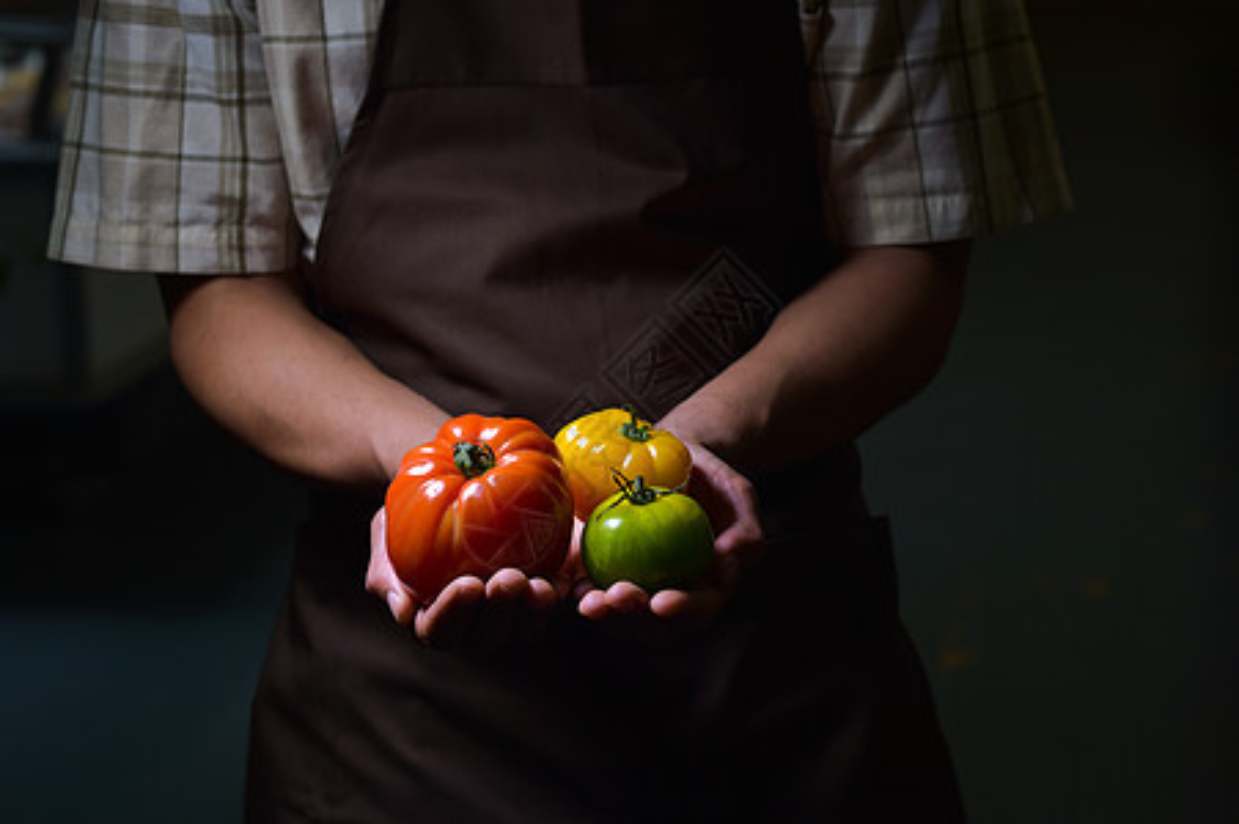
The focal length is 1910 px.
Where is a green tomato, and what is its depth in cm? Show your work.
Pixel: (646, 539)
Opposite edges: (581, 539), (712, 539)
Span in the image = 712 - 581 = 131 px
Actual span: about 7.2 cm
Distance from the camera = focal length * actual span / span in the image = 1910 * 7.2 / 131 = 105.0 cm
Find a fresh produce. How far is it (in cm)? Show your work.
Pixel: (479, 504)
Opposite edges: (388, 550), (559, 462)
Span in the image = sqrt((559 - 388)^2 + (550 - 462)^2) = 192 px
Actual span: about 10.6 cm
Distance from the camera = focal length * actual span / span in the image = 1910 * 10.6 / 192 = 105.4 cm
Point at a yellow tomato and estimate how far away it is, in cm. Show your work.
Pixel: (619, 454)
Opposite edges: (564, 457), (688, 451)
Span in the image = sqrt((688 - 564)^2 + (457 - 451)^2) = 124 px
Actual span: about 7.2 cm
Distance from the camera = focal length * actual span / span in the image = 1910 * 7.2 / 124 = 110.9 cm
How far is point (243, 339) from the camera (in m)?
1.196
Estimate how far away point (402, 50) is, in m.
1.181
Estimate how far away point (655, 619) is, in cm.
101.3
